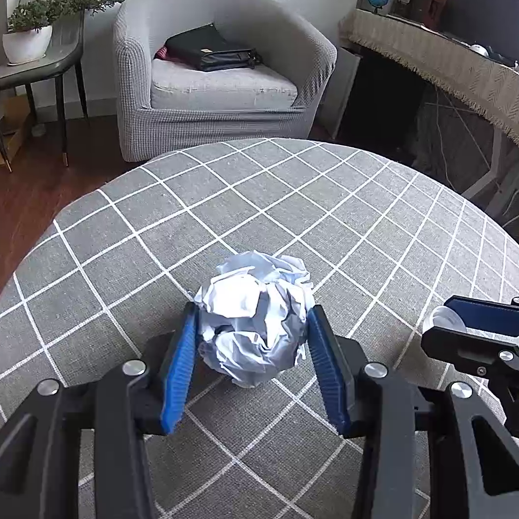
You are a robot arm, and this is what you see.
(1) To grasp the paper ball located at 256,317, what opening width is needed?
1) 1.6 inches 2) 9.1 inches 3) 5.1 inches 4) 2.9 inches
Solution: 1)
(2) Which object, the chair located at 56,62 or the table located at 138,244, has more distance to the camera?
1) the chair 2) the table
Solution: 1)
